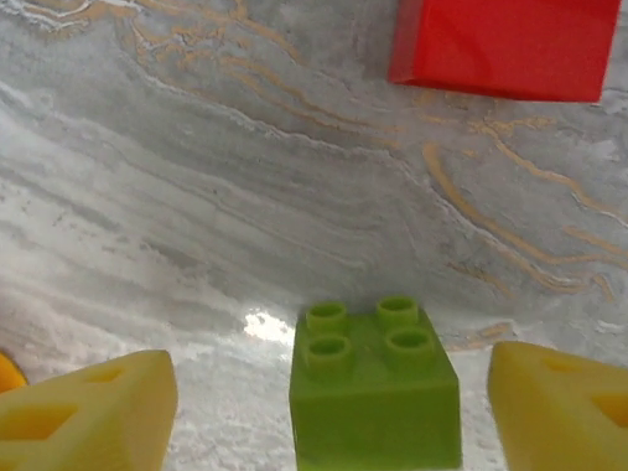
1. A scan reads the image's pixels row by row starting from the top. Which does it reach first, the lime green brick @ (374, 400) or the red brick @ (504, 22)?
The red brick.
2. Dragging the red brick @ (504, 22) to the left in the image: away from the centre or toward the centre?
Toward the centre.
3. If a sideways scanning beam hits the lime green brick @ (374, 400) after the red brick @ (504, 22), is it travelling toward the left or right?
Left.
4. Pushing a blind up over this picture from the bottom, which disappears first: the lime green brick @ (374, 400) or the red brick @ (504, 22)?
The lime green brick.
